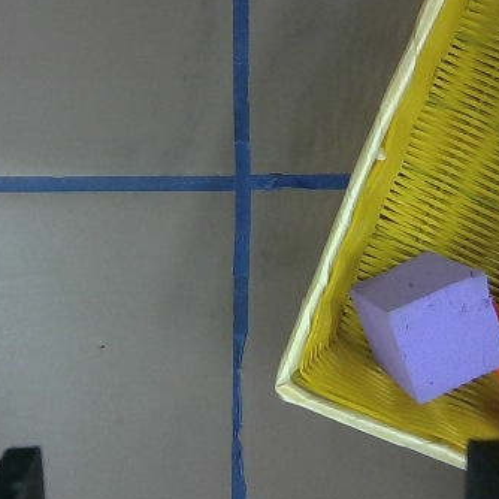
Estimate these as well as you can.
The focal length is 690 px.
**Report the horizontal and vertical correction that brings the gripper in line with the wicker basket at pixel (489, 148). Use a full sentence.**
The planar move that aligns the end effector with the wicker basket is 17.1 cm to the right and 6.7 cm up.

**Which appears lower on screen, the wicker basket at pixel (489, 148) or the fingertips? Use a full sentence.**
The fingertips are lower in the image.

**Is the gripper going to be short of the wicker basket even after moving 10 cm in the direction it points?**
yes

